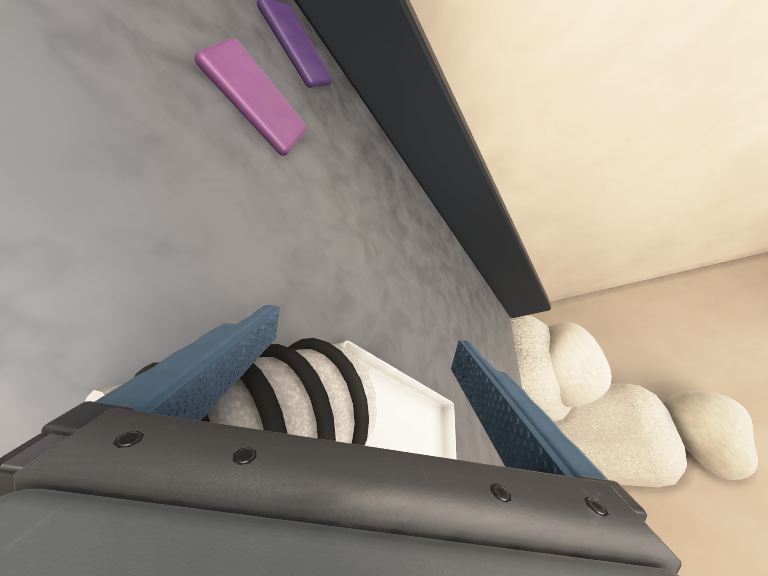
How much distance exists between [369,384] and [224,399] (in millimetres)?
116

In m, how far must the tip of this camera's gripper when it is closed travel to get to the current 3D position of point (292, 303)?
0.160

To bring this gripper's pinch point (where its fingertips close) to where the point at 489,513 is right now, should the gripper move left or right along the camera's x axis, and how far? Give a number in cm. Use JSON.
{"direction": "right", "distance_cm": 3.4}

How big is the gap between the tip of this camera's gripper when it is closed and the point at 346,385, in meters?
0.046

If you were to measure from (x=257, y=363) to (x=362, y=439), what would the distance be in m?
0.096

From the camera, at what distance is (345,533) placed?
50 millimetres

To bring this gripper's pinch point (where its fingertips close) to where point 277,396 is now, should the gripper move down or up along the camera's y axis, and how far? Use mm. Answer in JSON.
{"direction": "down", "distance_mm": 31}

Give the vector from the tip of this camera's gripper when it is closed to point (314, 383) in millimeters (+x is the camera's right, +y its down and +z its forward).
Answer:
(-36, 28, -14)

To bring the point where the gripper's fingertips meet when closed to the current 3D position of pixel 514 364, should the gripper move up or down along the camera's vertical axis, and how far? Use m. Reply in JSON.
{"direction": "down", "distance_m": 0.264}

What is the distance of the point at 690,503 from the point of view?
4.363ft

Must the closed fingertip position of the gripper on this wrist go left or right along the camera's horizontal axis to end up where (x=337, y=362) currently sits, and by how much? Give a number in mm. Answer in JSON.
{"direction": "left", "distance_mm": 26}

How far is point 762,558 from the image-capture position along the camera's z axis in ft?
3.783

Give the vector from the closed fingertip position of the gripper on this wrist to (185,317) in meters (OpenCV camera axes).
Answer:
(-0.155, -0.012, 0.033)

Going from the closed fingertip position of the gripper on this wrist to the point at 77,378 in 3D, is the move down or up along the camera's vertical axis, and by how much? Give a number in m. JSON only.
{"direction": "down", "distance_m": 0.020}

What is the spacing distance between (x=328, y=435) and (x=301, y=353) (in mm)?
70

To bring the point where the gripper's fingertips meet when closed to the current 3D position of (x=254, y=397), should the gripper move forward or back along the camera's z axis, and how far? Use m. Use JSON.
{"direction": "back", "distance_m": 0.042}

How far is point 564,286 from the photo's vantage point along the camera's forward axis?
2.077 m

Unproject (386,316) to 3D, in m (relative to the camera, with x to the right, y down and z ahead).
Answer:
(0.004, 0.048, 0.483)

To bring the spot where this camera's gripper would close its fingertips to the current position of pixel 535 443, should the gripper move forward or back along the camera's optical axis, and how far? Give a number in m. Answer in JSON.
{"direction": "back", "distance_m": 0.097}

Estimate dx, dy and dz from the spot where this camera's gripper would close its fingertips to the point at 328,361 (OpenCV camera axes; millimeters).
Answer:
(-34, 23, 24)
